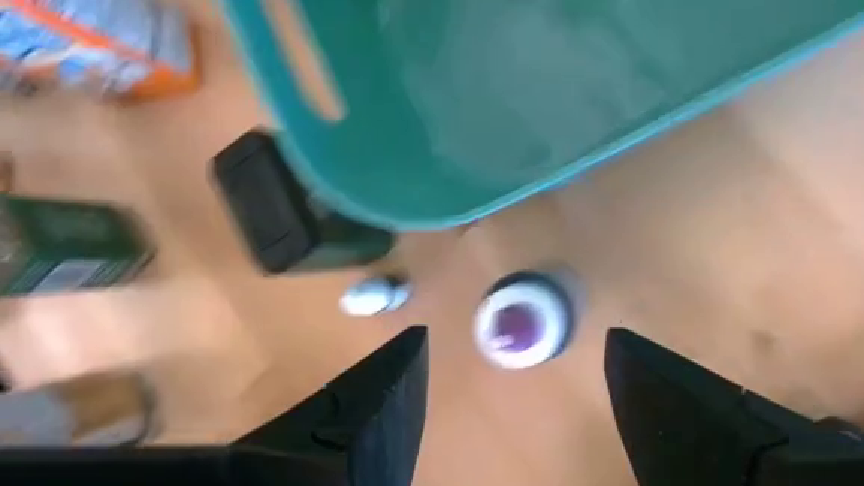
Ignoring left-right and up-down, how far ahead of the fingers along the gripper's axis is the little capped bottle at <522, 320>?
4.3 centimeters ahead.

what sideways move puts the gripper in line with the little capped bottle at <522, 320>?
Best guess: 0.4 centimeters to the right.

